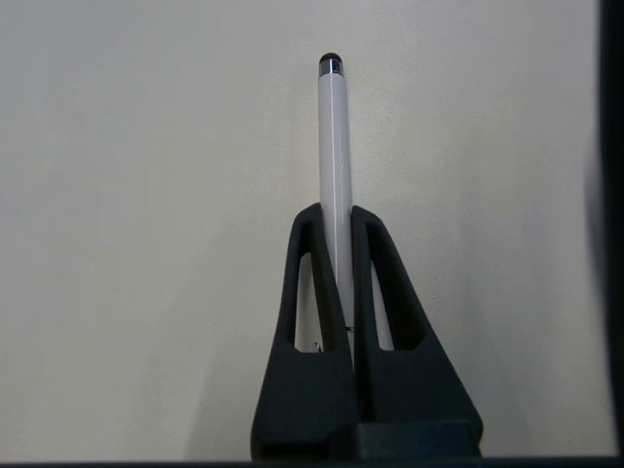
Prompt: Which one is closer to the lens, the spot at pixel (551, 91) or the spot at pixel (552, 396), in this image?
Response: the spot at pixel (552, 396)

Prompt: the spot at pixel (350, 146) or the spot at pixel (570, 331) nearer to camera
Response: the spot at pixel (570, 331)

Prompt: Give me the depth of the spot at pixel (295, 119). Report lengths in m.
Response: about 0.141 meters

